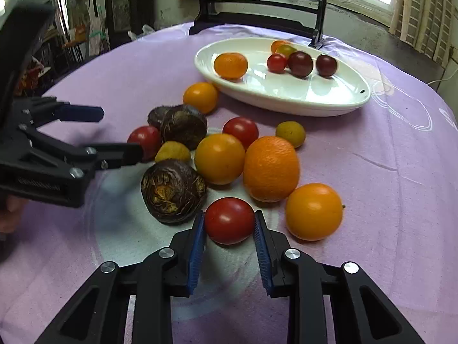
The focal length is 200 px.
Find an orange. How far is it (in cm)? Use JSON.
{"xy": [271, 168], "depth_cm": 12.0}
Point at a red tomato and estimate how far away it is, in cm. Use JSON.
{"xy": [228, 217], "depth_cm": 10.5}
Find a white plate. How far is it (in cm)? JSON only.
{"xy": [338, 94], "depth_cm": 23.8}
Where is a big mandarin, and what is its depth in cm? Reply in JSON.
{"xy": [231, 65], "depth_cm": 22.3}
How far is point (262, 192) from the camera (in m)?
0.12
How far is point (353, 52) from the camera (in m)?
0.39
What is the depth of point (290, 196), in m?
0.12
